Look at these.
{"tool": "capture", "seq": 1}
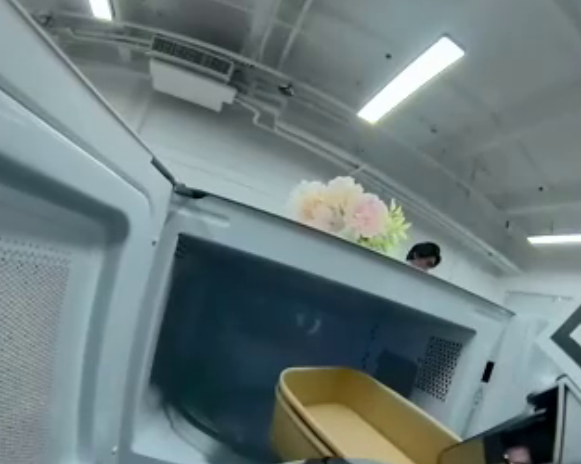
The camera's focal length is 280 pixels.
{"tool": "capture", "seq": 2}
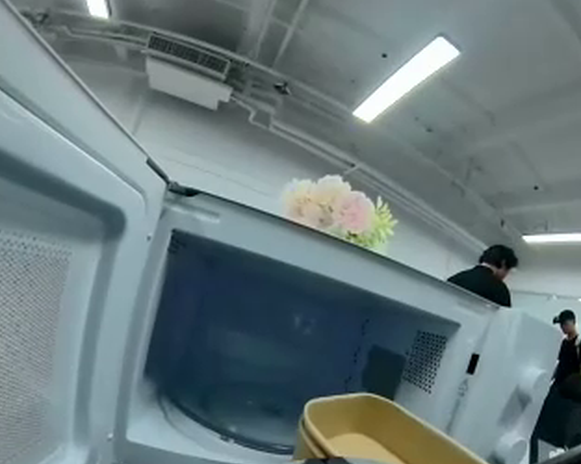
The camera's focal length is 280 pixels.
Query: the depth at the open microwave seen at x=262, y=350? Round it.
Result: About 0.4 m from the camera.
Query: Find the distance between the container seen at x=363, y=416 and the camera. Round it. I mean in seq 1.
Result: Approximately 0.2 m.
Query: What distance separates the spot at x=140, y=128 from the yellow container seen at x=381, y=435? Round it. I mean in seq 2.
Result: ~4.1 m
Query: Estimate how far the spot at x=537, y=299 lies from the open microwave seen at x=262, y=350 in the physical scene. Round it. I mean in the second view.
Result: They're about 5.6 m apart.
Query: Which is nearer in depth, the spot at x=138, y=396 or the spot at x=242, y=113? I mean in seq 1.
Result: It looks like the spot at x=138, y=396 is nearer.
